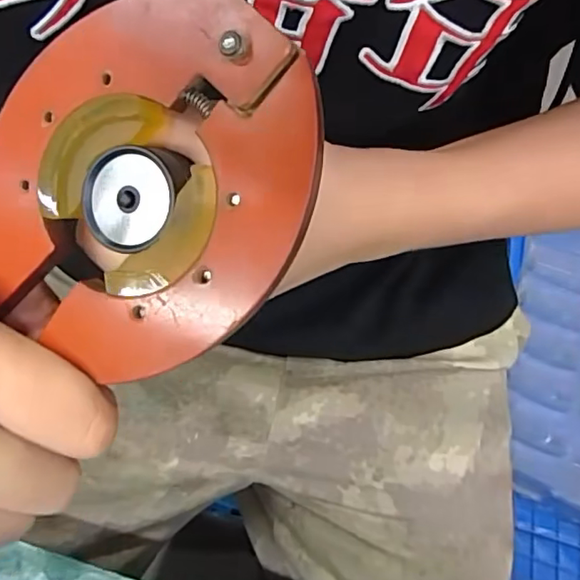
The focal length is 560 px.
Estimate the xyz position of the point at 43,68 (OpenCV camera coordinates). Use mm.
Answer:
(-76, -68, 157)

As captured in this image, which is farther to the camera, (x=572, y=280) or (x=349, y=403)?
(x=572, y=280)

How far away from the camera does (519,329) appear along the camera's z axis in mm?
419

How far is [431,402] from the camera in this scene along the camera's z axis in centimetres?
39.7

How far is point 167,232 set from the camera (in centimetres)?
15.8

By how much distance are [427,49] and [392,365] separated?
0.717 ft

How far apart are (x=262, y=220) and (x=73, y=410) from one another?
0.07 metres

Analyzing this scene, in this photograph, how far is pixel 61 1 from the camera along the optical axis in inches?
8.19

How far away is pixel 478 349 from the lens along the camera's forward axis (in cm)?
40.8

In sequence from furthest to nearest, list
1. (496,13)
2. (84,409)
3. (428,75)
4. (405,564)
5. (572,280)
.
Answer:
(572,280)
(405,564)
(428,75)
(496,13)
(84,409)

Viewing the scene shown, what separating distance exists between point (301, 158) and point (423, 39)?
0.352 feet

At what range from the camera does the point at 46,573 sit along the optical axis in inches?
9.92

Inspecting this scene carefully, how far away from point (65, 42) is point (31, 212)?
0.05 metres

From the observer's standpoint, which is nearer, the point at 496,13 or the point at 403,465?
the point at 496,13

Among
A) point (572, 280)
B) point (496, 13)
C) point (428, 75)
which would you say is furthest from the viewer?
point (572, 280)

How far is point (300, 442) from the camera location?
15.36 inches

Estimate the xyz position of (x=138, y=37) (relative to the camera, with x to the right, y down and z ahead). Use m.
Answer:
(-0.044, -0.073, 0.148)

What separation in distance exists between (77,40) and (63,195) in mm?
47

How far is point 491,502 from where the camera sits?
1.345 feet

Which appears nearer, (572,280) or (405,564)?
(405,564)

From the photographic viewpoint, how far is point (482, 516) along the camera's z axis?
0.40 metres

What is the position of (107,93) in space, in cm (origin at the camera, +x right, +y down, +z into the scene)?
(-5.4, -5.9, 15.4)

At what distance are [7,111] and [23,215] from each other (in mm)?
33
